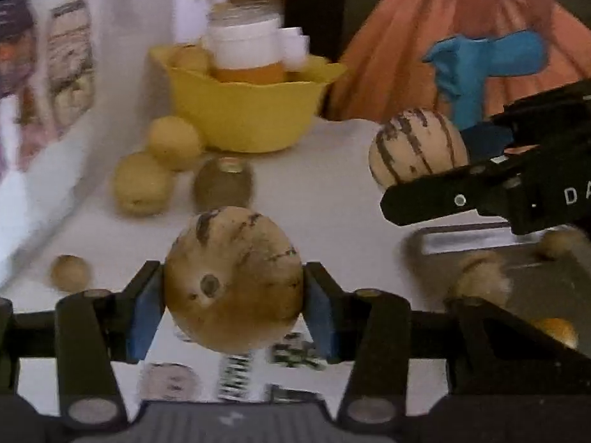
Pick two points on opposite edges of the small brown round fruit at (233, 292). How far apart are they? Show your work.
True size: about 4.7 cm
Edge pixels: (231, 207), (235, 353)
Size in the image = sqrt((235 - 231)^2 + (353 - 207)^2) = 146 px
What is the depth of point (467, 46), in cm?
78.4
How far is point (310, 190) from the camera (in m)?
0.479
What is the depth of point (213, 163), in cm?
41.4
